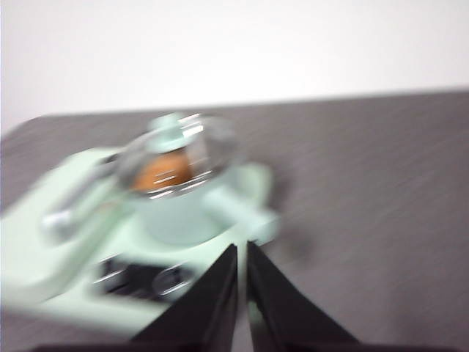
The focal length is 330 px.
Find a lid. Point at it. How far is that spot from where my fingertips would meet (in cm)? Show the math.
Where the fingertips would meet: at (243, 254), depth ≈ 12.3 cm
Lid: at (183, 150), depth ≈ 39.3 cm
Ahead = object depth - fingertip depth = 39.3 - 12.3 = 27.0 cm
Right of the fingertips ≈ -6.9 cm
Down from the fingertips ≈ -5.9 cm
Straight-line distance = sqrt(ahead^2 + right^2 + down^2) = sqrt(27.0^2 + (-6.9)^2 + (-5.9)^2) = 28.5 cm
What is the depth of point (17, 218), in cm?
45.2
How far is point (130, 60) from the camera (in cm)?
81.6
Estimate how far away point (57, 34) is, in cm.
82.4
